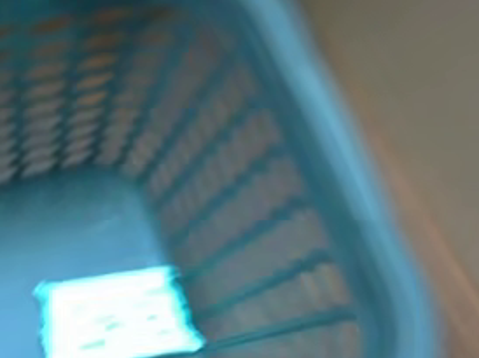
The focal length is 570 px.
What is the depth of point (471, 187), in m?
0.621
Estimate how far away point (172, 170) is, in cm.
47.0
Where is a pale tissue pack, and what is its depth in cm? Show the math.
Position in the image: (116, 322)
Edges: (43, 338), (182, 298)
Apparent span = sqrt((182 - 43)^2 + (338 - 298)^2) = 145 px
True span: about 12.1 cm
Depth = focal length * true span / apparent span = 570 * 12.1 / 145 = 47.6 cm
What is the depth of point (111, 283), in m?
0.495
